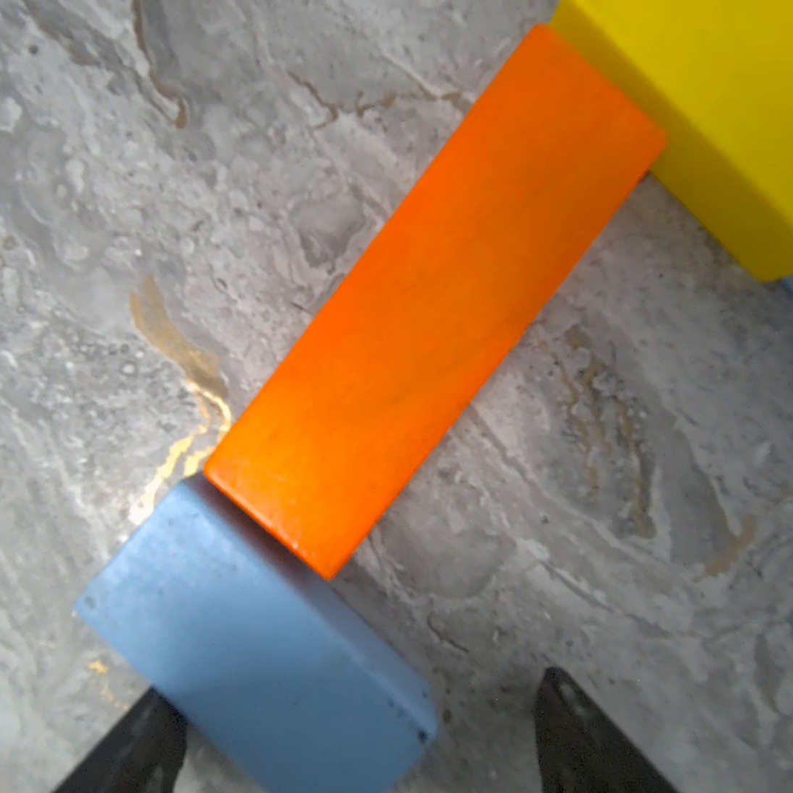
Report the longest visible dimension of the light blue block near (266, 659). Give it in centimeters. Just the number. 6.0
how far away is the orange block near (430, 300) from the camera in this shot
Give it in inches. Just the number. 3.2
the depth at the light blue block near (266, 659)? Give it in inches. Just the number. 3.3
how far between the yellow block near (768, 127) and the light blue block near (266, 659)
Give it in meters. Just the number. 0.116
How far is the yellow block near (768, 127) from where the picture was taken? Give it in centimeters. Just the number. 7.8
